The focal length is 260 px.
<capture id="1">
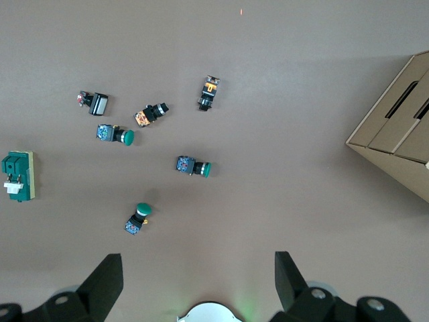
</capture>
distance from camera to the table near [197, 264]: 69.3 cm
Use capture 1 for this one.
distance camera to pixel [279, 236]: 67.2 cm
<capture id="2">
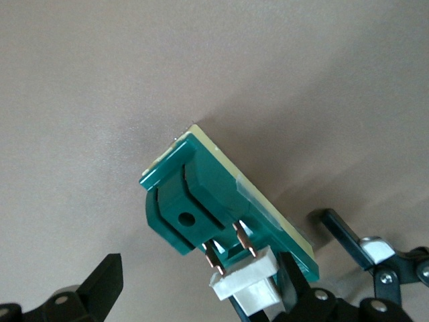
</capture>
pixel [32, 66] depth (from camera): 15.6 cm
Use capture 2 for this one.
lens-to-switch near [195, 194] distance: 12.4 cm
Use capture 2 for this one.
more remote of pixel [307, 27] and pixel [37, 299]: Pixel [37, 299]
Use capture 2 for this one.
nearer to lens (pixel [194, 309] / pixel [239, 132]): Pixel [239, 132]
